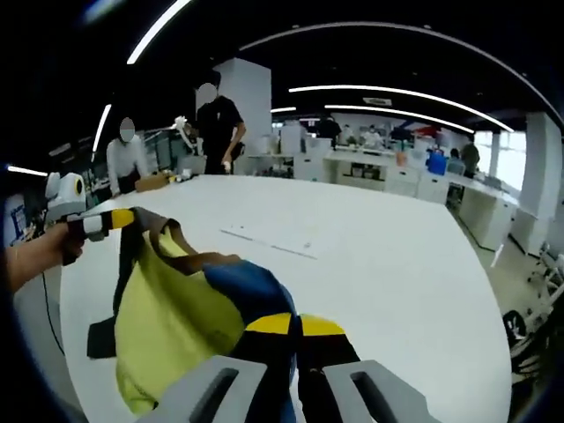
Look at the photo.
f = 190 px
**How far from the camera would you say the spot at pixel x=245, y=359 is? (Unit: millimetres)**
60 mm

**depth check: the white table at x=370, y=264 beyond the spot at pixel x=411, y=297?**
yes

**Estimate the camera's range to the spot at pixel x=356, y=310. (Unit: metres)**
0.252 m

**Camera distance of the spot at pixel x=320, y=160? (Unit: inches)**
88.5 in

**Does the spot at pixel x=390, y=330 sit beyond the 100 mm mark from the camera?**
yes

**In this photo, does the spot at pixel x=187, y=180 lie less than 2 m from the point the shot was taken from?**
yes

